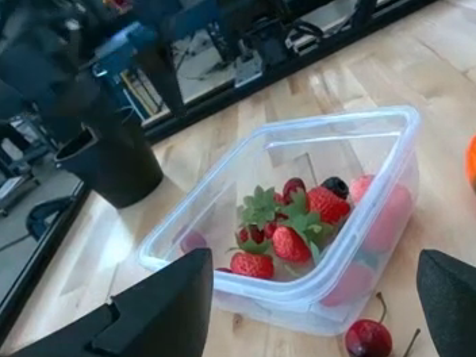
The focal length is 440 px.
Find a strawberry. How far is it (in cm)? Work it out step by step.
Position in the image: (250, 265)
Edges: (230, 262), (273, 268)
Span in the image = √((273 - 230)² + (268 - 262)²) = 43 px
Actual span ≈ 3.1 cm
Depth = focal length × actual span / span in the image = 440 × 3.1 / 43 = 31.7 cm
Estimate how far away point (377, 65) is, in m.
0.570
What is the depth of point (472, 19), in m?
0.549
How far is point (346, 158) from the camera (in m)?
0.348
